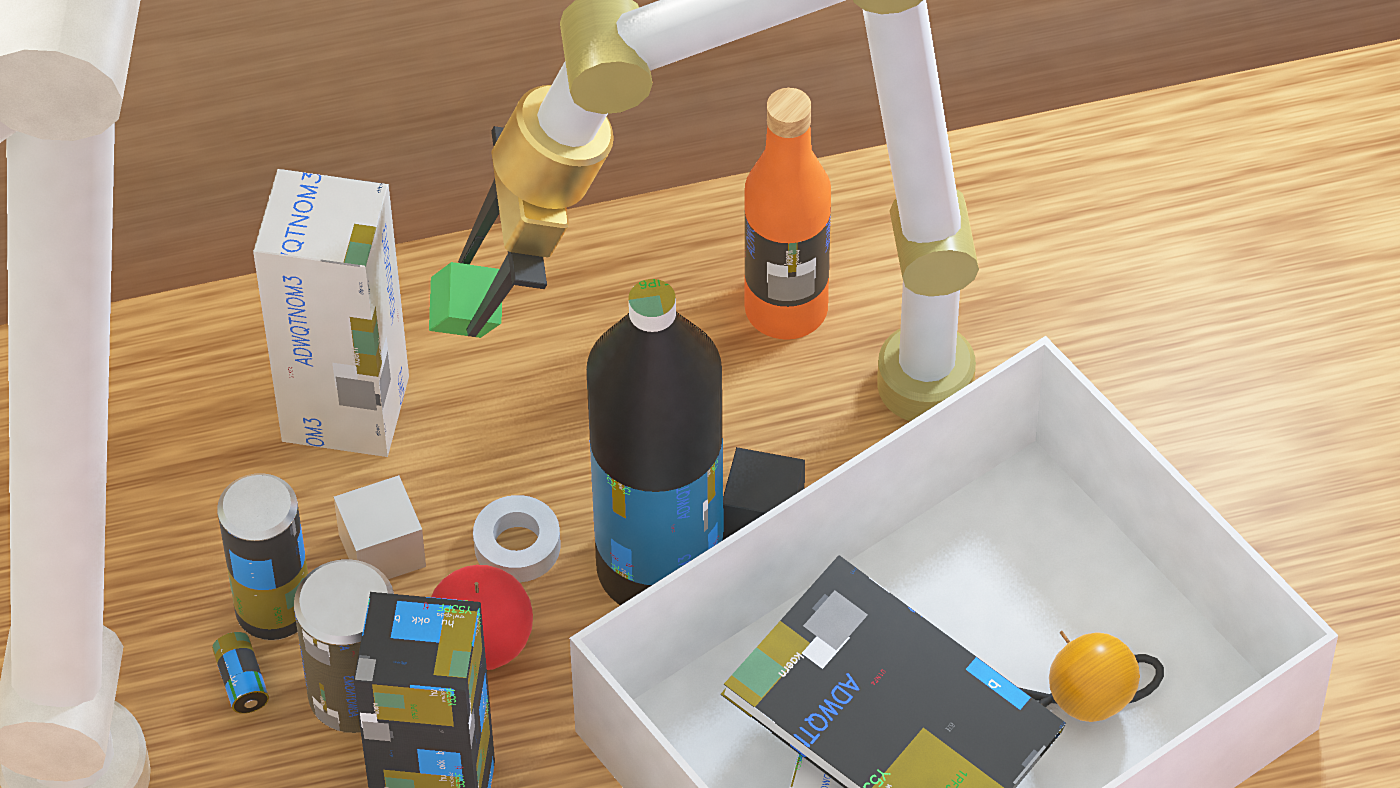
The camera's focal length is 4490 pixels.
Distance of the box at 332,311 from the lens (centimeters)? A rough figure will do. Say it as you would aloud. Three hundred two centimetres
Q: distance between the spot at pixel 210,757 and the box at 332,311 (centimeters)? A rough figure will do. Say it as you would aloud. Thirty-one centimetres
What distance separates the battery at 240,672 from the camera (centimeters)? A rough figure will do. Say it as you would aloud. Three hundred two centimetres
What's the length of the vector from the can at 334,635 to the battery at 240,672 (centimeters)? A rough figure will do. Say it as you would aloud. Twelve centimetres
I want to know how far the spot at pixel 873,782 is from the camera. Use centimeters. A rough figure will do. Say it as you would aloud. Two hundred ninety-one centimetres
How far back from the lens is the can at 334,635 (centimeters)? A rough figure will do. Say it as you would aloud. Two hundred ninety-three centimetres
